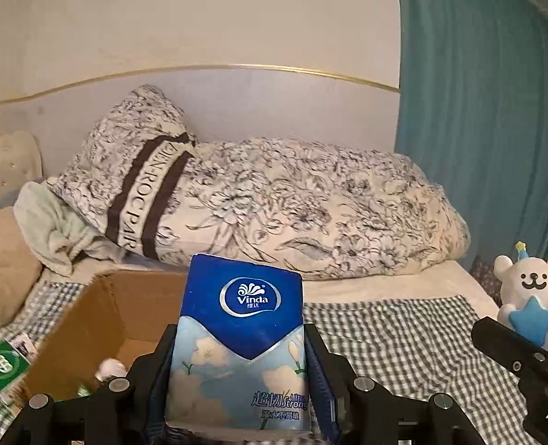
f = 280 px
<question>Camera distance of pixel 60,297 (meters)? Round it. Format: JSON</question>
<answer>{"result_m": 0.49}</answer>
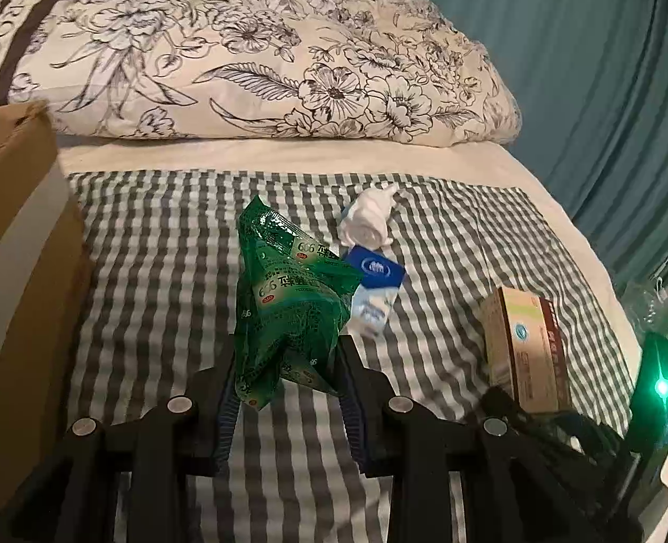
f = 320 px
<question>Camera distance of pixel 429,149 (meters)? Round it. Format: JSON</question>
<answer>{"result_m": 0.51}</answer>
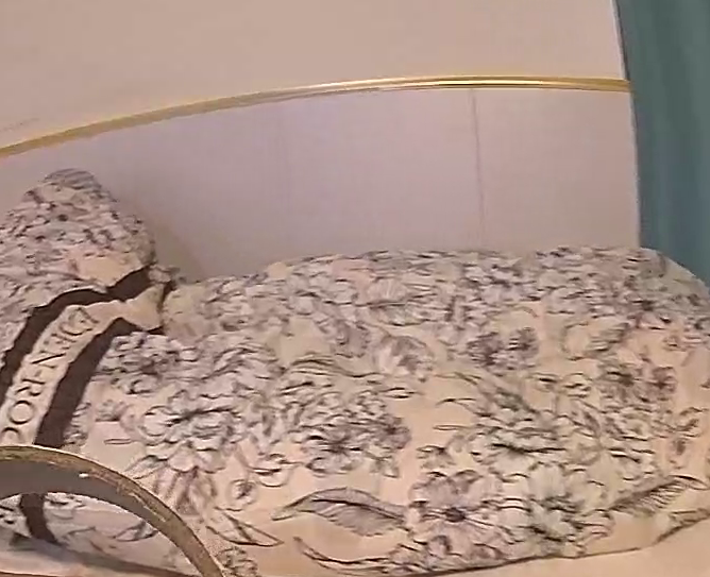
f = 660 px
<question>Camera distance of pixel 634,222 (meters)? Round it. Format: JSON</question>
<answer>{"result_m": 1.31}</answer>
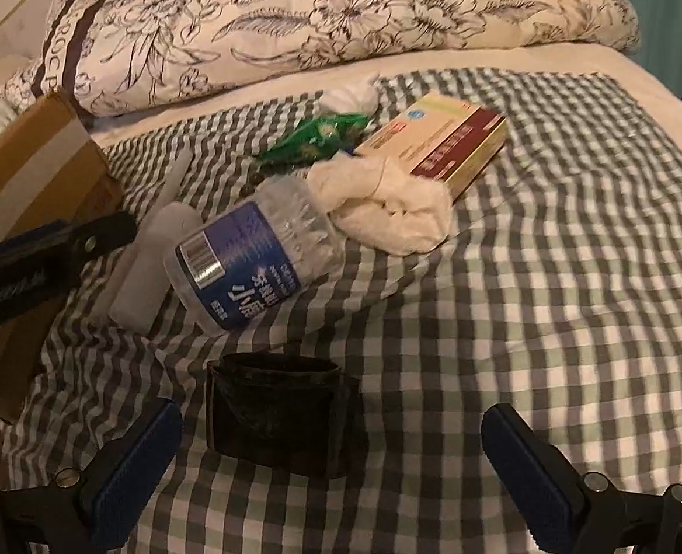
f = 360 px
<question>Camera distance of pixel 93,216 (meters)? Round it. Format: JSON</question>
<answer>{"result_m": 0.29}</answer>
